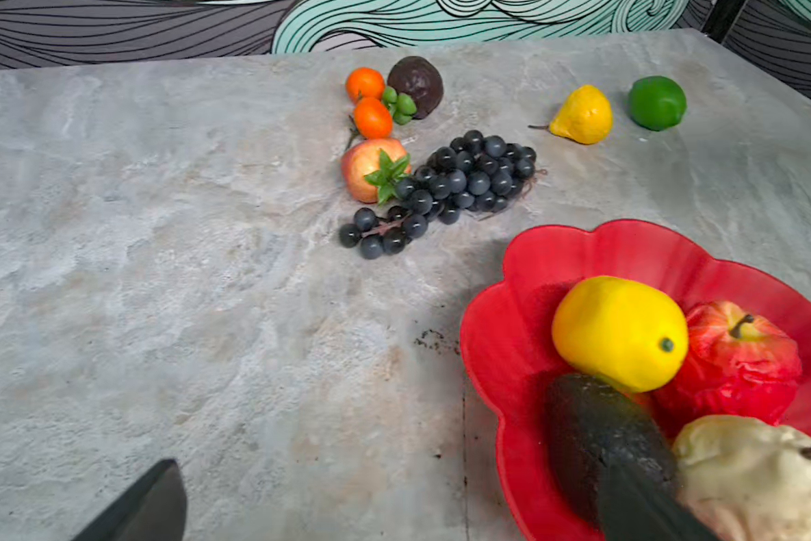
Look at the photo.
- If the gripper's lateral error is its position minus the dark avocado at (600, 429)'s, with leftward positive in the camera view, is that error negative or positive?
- positive
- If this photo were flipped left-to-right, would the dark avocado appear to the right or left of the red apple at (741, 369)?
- right
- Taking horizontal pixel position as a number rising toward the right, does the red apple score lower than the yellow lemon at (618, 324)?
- no
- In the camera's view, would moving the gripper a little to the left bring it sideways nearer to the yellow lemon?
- no
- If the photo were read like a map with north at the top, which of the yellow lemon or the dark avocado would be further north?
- the yellow lemon
